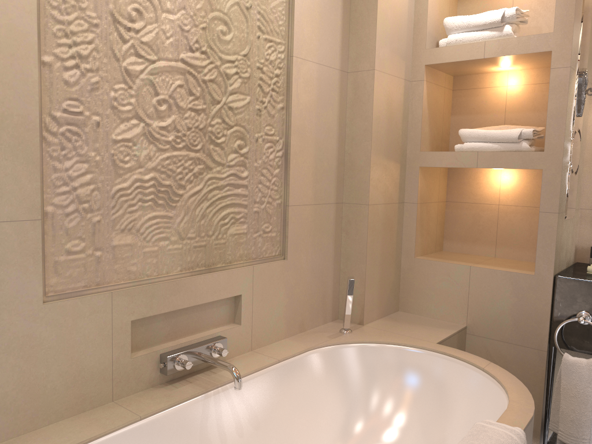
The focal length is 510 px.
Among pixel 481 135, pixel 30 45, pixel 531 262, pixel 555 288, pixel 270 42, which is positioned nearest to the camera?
pixel 30 45

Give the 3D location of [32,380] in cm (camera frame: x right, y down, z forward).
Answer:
(-74, 44, 144)

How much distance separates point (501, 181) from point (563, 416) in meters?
1.21

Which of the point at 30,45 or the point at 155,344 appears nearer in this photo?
the point at 30,45

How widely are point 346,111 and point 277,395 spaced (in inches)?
53.9

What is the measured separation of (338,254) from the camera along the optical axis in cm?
259

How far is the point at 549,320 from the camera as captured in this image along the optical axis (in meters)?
2.35

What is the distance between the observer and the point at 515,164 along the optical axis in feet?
7.87

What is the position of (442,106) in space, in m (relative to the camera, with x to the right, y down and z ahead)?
(0.82, -0.64, 2.86)

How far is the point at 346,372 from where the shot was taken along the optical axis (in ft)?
7.43

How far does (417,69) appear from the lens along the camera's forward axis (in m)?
2.68

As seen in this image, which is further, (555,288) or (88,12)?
(555,288)

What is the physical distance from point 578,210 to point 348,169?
122cm

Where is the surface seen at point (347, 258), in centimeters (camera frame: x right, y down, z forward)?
(26, 18, 258)

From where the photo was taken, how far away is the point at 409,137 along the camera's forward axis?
273 cm

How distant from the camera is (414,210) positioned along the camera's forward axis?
2.74 m

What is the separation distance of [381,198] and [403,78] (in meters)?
0.63

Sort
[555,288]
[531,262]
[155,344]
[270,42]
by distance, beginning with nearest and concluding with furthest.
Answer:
[155,344], [270,42], [555,288], [531,262]

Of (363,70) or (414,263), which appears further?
(414,263)

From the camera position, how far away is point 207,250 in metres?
1.94

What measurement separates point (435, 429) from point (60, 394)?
1.44 m

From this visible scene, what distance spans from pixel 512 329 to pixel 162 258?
1.69 metres

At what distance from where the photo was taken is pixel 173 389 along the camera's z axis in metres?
1.75
